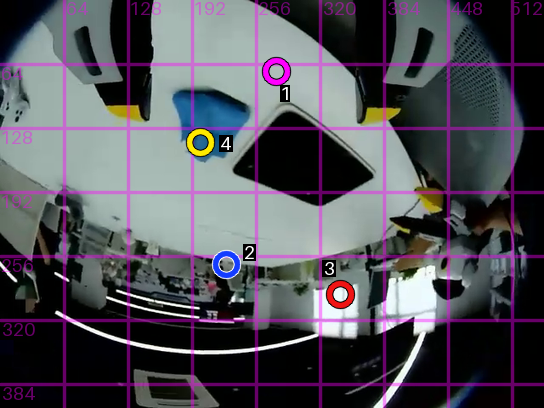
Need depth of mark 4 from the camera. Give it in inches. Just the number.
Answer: 8.7
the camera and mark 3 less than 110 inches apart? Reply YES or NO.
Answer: NO
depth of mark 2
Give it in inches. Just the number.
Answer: 84.5
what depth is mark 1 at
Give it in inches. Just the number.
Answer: 6.1
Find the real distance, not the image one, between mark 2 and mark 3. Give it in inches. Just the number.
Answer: 158.5
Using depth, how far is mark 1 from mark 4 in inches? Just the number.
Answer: 5.2
